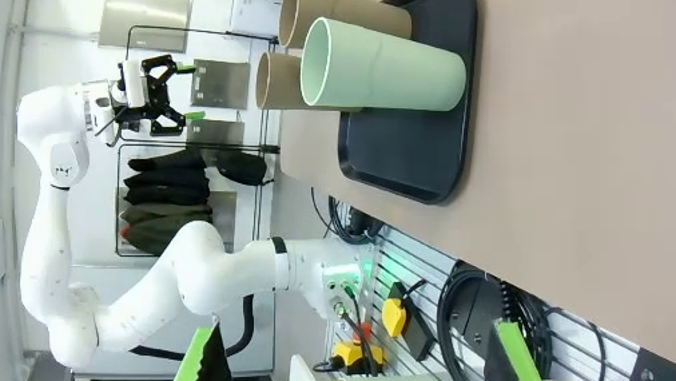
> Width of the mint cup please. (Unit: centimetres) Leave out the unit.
7.5
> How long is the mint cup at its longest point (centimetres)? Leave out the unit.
17.4
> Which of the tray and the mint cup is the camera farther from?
tray
